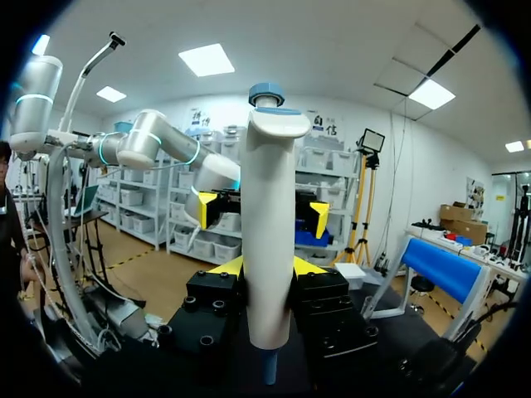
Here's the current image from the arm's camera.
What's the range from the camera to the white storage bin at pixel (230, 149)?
199.5 cm.
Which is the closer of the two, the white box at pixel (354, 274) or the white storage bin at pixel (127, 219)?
The white box.
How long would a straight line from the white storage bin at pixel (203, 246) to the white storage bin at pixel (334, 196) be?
167.3 cm.
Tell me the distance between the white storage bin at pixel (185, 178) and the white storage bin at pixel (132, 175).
120.1 cm.
